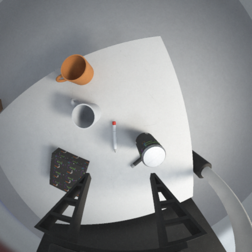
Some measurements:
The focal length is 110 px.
<question>From this vantage point, how far off is point x=228, y=105 (cm)? Number only.</question>
<answer>113.3</answer>
<question>From this vantage point, how far off is the can seen at x=149, y=150 (cm)? Number only.</question>
<answer>27.0</answer>
<question>From this vantage point, how far off is the marker seen at x=114, y=135 (cm)? Number only.</question>
<answer>37.2</answer>
<question>From this vantage point, how far off is the box seen at x=66, y=169 (cm)? Number only.</question>
<answer>34.4</answer>
<question>From this vantage point, how far off is the mug seen at x=85, y=114 (cm)? Number only.</question>
<answer>35.9</answer>
<question>From this vantage point, how far off is point x=95, y=169 (cm)? Number only.</question>
<answer>40.9</answer>
<question>how far between the marker seen at x=114, y=135 and the mug seen at x=85, y=114
Measure in cm. Number only.</question>
<answer>12.1</answer>
